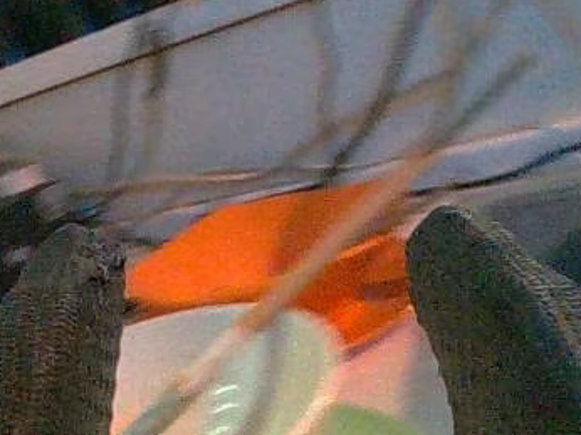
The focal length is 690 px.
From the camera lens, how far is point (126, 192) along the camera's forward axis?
0.693m

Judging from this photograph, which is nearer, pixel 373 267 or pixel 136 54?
pixel 373 267

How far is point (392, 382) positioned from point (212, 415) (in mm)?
107

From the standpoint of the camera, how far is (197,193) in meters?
0.666

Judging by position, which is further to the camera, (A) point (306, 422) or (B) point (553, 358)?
(A) point (306, 422)

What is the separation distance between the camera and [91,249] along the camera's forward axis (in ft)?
0.303

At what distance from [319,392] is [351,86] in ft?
1.339

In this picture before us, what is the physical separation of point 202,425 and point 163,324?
0.168 ft

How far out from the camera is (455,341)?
91mm

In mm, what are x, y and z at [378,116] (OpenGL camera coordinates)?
(74, 86, -586)

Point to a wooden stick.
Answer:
(319,254)

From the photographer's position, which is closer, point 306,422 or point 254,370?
point 306,422

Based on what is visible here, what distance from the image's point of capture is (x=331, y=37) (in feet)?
1.915

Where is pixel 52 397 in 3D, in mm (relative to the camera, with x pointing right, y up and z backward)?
(-24, -18, -67)

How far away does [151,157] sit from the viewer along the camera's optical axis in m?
0.677

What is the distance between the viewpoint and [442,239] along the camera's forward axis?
99mm

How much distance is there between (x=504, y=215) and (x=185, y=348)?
306 mm

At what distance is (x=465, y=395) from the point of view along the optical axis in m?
0.087
